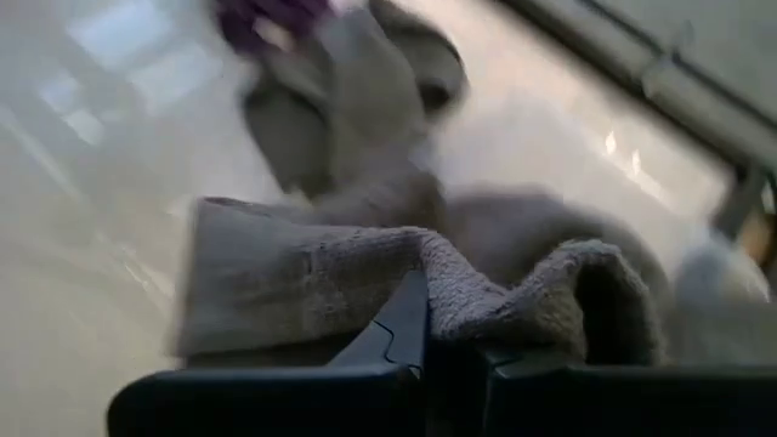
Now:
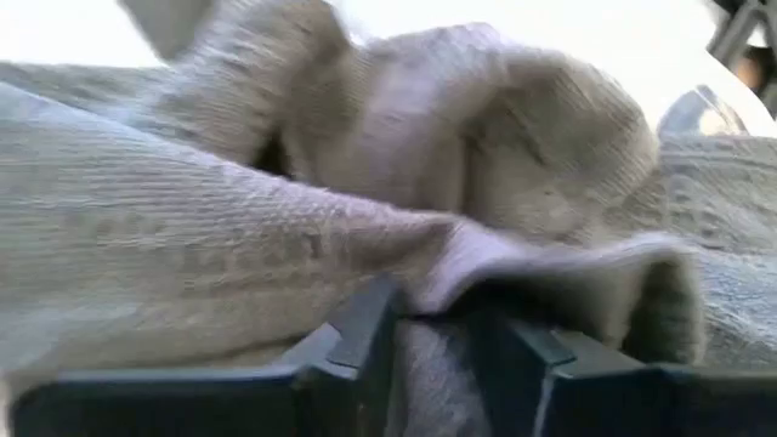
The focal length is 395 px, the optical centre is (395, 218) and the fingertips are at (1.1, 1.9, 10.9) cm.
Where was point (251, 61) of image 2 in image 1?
[380, 201]
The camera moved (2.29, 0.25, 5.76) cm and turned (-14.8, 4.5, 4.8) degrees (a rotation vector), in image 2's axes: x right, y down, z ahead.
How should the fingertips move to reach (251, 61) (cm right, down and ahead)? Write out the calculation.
Match in image 1: (380, 201)
Lens distortion: small
Corrected for the turn = (380, 201) rotated by (14.8, -4.5, -4.8) degrees = (341, 98)
Shift in x = 341 − 251 = 90 px
Pixels from centre = 341 − 395 = -54 px
Depth = (focal length × move right − pixels from centre × move ahead) / shift = (395 × 2.29 − (-54) × 5.76) / 90 = (904.55 − (-311.04)) / 90 = 1215.59 / 90 = 13.5 cm
Right of the camera = (x − centre x) × depth / focal length = (251 − 395) × 13.5 / 395 = -4.9 cm
Down from the camera = (y − centre y) × depth / focal length = (61 − 218) × 13.5 / 395 = -5.4 cm
Offset = (right, down, depth) − fingertips = (-4.9, -5.4, 13.5) − (1.1, 1.9, 10.9) = (-6.0, -7.3, 2.6) cm
Between the fingers? no
